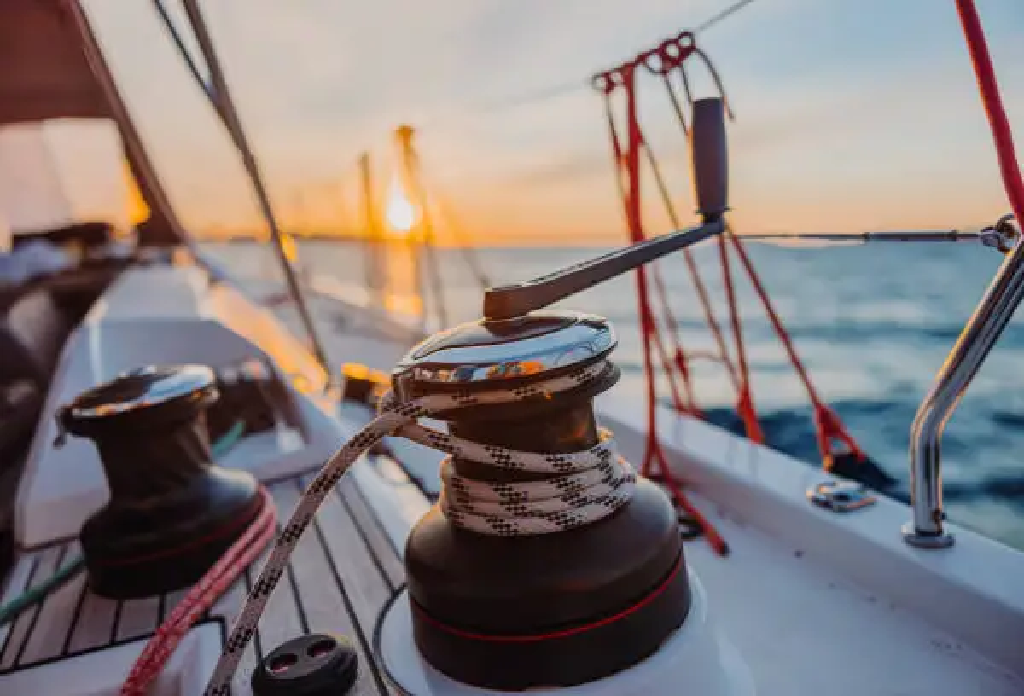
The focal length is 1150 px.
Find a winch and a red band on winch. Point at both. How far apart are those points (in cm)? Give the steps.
Winch: pixel (524, 572), depth ≈ 70.9 cm
Red band on winch: pixel (553, 633), depth ≈ 70.8 cm
Difference across the image ≈ 4.1 cm
Depth difference = 70.9 - 70.8 = 0.1 cm
Total distance = √(difference across the image² + depth difference²) = √(4.1² + 0.1²) = 4.1 cm
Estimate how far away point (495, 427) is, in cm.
71.7
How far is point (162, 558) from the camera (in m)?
1.052
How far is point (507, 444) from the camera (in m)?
0.719
